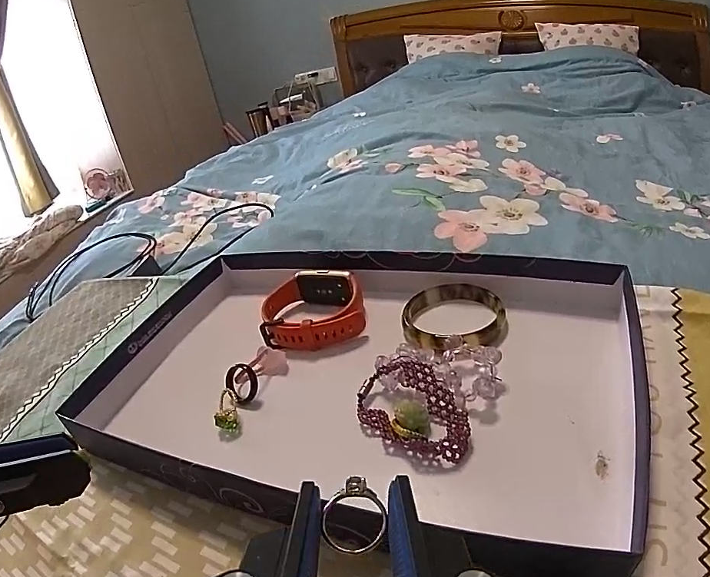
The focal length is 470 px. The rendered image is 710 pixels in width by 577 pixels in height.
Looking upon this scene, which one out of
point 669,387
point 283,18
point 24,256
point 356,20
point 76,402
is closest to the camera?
point 669,387

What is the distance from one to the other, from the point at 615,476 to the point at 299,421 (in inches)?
6.09

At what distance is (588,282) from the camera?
0.851 feet

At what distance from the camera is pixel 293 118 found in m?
2.444

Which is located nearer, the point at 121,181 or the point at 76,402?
the point at 76,402

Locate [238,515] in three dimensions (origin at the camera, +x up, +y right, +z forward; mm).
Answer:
(-99, -53, 188)

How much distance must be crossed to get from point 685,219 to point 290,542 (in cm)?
69.5

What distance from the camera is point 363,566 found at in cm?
15.7

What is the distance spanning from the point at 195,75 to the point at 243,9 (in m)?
0.515

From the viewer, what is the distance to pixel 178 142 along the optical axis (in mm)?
2574

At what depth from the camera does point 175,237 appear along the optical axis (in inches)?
34.18

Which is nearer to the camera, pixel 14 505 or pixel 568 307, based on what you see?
pixel 14 505

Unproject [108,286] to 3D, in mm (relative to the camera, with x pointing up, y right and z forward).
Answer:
(12, -268, 470)

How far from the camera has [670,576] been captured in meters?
0.119

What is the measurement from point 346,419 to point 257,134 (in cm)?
251.1

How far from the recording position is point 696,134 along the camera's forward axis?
36.15 inches

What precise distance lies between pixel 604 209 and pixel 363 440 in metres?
0.544

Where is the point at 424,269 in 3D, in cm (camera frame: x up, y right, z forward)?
(1.3, 4.5, 30.6)

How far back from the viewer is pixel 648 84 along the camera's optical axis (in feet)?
4.379

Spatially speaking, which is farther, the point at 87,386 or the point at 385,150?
the point at 385,150

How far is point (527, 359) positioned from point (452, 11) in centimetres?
216.2

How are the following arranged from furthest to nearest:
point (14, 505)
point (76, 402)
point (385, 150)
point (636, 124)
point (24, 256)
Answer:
point (24, 256) > point (636, 124) > point (385, 150) > point (76, 402) > point (14, 505)

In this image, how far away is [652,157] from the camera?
81.4cm
